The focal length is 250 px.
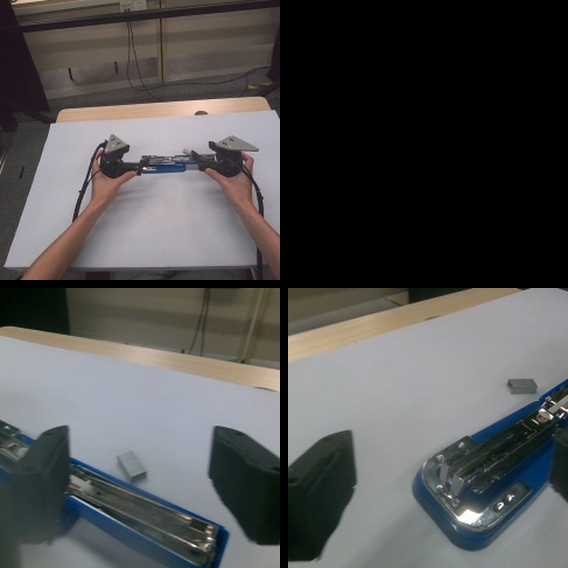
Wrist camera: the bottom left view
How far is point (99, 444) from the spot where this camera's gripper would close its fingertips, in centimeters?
10.4

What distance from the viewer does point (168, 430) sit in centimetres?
22.5

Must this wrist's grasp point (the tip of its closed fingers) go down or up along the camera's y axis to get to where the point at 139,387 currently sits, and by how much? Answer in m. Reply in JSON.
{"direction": "up", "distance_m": 0.051}

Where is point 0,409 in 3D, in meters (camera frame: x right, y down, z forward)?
(-0.145, -0.019, 0.251)

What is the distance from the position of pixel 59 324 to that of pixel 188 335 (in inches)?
26.11

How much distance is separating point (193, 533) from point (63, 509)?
0.08m

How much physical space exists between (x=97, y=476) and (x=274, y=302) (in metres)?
1.34

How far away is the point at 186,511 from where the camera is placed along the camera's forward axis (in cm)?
12.3

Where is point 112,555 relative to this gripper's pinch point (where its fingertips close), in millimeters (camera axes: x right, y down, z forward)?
(-14, 65, 27)

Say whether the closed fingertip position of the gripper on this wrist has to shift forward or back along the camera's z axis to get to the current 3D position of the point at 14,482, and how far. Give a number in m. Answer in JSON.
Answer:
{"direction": "back", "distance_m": 0.044}

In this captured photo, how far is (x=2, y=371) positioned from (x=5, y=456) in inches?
8.19

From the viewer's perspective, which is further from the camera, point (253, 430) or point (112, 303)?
point (112, 303)

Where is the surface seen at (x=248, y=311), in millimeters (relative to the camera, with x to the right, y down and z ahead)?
(506, -542, 1225)

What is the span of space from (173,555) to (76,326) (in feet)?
5.51

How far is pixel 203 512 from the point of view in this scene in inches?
6.41

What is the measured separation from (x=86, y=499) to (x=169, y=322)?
1.38 metres

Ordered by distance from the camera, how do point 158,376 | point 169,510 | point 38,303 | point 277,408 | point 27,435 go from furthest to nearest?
1. point 38,303
2. point 158,376
3. point 277,408
4. point 27,435
5. point 169,510

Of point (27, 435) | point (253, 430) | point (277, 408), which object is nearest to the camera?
point (27, 435)

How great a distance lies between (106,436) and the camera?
219 millimetres

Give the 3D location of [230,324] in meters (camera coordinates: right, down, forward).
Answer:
(0.440, -0.507, 1.282)

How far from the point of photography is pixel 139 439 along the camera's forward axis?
21.7 centimetres

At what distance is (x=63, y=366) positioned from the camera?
1.073 feet

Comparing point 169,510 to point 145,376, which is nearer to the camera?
point 169,510

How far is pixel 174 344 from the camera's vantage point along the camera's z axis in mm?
1424

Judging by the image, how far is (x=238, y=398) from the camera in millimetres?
265

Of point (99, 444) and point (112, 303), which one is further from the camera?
point (112, 303)

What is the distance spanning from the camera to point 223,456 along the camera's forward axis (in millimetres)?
85
